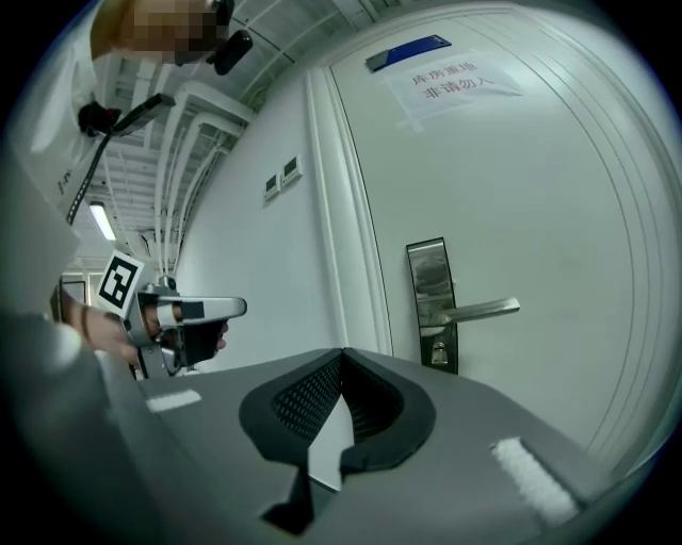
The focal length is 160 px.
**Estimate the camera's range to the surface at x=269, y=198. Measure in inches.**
Looks like 21.2 in.

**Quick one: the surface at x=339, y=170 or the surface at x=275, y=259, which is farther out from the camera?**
It's the surface at x=275, y=259.

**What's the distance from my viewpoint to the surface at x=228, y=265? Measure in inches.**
30.3 in, roughly.

